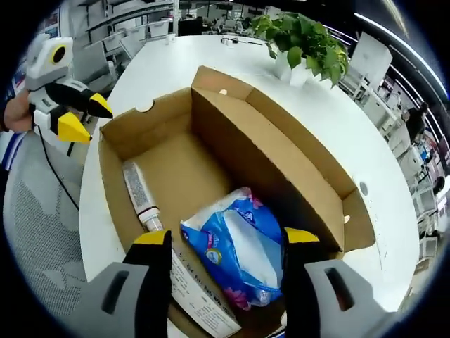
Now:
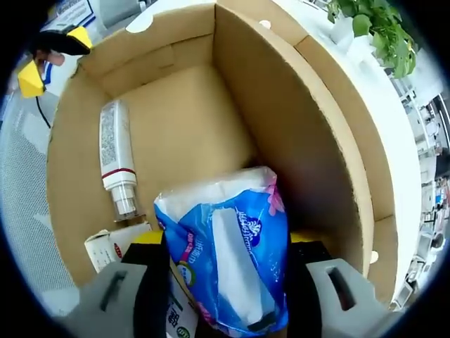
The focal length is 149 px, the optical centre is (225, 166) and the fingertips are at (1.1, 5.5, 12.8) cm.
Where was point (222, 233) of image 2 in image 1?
[231, 221]
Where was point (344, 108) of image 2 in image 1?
[287, 132]
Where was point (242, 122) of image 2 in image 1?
[221, 165]
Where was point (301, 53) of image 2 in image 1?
[250, 103]
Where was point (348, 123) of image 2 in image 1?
[292, 141]
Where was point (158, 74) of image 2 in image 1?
[157, 142]
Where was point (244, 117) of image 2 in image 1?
[221, 160]
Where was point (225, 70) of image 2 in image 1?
[203, 132]
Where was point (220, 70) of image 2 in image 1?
[198, 133]
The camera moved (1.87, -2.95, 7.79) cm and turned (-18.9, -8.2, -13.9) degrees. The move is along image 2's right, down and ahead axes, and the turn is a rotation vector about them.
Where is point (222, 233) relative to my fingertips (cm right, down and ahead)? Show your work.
In image 1: (231, 221)
Lens distortion: small
Corrected for the turn = (231, 221) rotated by (18.9, 8.2, 13.9) degrees = (245, 173)
Disparity in y = 173 − 233 = -60 px
Pixels from centre = 173 − 166 = 7 px
Depth = (focal length × move down − pixels from centre × move ahead) ÷ disparity = (149 × (-2.95) − 7 × 7.79) ÷ (-60) = (-439.55 − 54.53) ÷ (-60) = -494.08 ÷ (-60) = 8.2 cm
Right of the camera ≈ -0.2 cm
Down from the camera ≈ 4.0 cm
Offset = (right, down, depth) − fingertips = (-0.2, 4.0, 8.2) − (1.1, 5.5, 12.8) = (-1.3, -1.5, -4.6) cm
Between the fingers? maybe
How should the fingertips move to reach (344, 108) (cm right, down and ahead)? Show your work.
In image 1: (287, 132)
Lens distortion: too large to triangulate
Depth by eye ≈ 13.7 cm
Right of the camera ≈ 15.7 cm
Down from the camera ≈ -7.7 cm
Offset = (right, down, depth) − fingertips = (15.7, -7.7, 13.7) − (1.1, 5.5, 12.8) = (14.6, -13.2, 0.9) cm
Between the fingers? no
